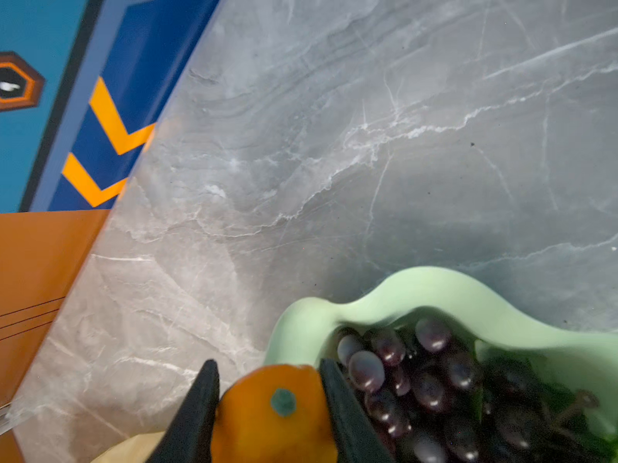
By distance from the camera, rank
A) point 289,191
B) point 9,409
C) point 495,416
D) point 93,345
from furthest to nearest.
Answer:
point 9,409 > point 93,345 > point 289,191 > point 495,416

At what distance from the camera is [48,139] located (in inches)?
8.34

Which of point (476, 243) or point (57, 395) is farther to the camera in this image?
point (57, 395)

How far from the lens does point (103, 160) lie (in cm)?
26.7

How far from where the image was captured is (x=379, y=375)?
5.60 inches

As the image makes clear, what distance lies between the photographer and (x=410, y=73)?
17.8cm

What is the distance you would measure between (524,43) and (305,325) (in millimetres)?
198

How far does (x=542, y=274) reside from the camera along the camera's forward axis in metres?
0.170

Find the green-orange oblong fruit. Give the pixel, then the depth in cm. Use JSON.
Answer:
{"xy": [270, 421], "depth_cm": 7.3}

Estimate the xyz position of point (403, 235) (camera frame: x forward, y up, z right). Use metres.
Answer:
(0.191, -0.002, 0.064)

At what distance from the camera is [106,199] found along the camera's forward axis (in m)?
0.309

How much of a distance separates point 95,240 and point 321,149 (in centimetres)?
36.2

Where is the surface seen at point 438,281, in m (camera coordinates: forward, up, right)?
(0.137, -0.022, 0.062)

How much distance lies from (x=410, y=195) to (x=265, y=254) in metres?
0.122

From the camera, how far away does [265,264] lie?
0.757 feet

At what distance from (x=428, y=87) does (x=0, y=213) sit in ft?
1.306

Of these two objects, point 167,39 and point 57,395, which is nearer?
point 167,39

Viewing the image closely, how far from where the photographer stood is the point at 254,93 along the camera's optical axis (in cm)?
21.6
